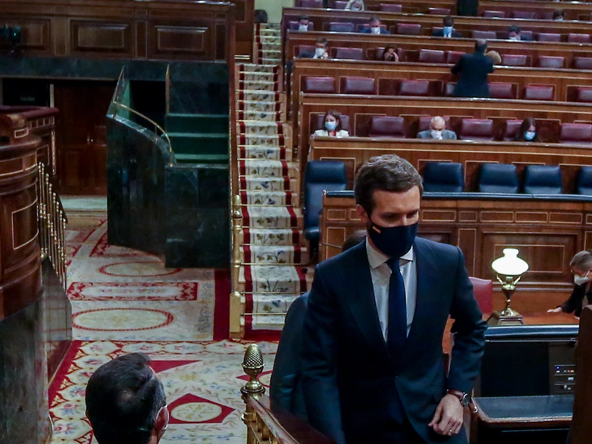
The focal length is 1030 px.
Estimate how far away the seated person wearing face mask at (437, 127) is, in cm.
875.0
